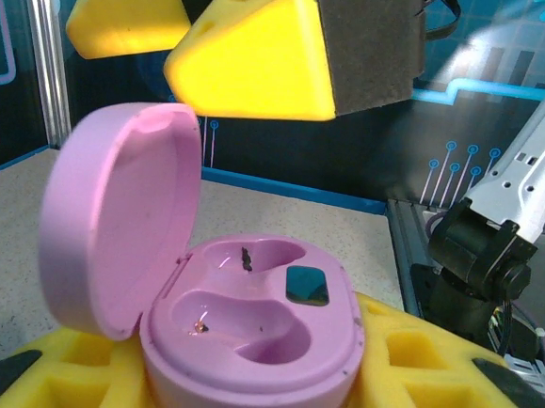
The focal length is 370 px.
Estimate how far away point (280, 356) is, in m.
0.062
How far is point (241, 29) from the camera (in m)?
0.076
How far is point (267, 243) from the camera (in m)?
0.094
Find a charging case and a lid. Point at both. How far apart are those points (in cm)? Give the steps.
Charging case: at (231, 384), depth: about 5.0 cm
Lid: at (123, 210), depth: about 6.9 cm
Offset in the image plane: about 3.1 cm
Depth offset = 6.9 - 5.0 = 1.9 cm
Straight-line distance = sqrt(offset in the image plane^2 + depth offset^2) = sqrt(3.1^2 + 1.9^2) = 3.6 cm
